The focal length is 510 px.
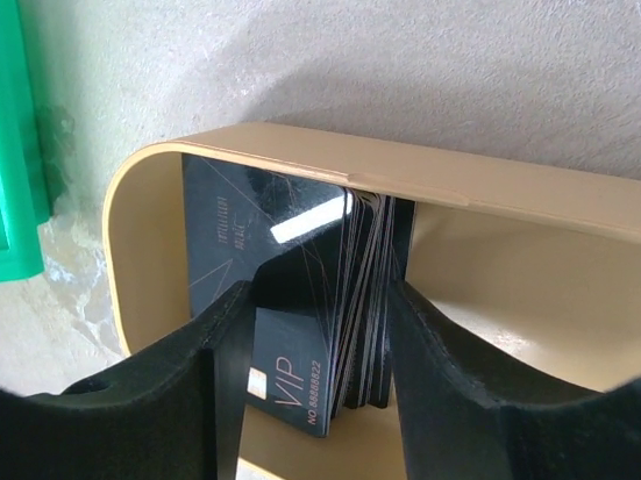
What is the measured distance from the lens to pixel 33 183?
0.215m

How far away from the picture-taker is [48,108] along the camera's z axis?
8.40 inches

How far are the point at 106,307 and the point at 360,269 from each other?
0.160 m

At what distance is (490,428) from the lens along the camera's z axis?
5.4cm

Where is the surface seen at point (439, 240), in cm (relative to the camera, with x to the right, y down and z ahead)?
(3.4, 0.0, 14.5)

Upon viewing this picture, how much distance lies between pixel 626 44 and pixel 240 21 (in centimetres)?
10.5

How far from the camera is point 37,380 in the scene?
0.312 meters

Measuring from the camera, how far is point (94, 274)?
24.1cm

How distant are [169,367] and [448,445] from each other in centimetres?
4.6

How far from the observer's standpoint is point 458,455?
68mm

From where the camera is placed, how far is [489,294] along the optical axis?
0.143 meters

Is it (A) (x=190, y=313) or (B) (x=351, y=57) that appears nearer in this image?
(B) (x=351, y=57)

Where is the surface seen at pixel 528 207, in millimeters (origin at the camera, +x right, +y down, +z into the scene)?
(38, -6, 91)

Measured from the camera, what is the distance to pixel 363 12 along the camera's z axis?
13.5 centimetres

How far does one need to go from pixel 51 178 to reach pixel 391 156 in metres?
0.178

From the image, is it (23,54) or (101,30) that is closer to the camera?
(101,30)

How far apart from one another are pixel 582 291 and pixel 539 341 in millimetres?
20

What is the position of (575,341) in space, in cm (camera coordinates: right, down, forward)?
(6.9, 2.7, 13.5)

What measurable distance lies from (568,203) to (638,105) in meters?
0.040

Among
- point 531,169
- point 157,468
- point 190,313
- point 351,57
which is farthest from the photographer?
point 190,313

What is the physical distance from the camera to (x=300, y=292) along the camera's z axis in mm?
142

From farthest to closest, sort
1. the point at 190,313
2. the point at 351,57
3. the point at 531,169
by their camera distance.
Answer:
the point at 190,313, the point at 351,57, the point at 531,169

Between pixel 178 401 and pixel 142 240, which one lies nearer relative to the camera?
pixel 178 401
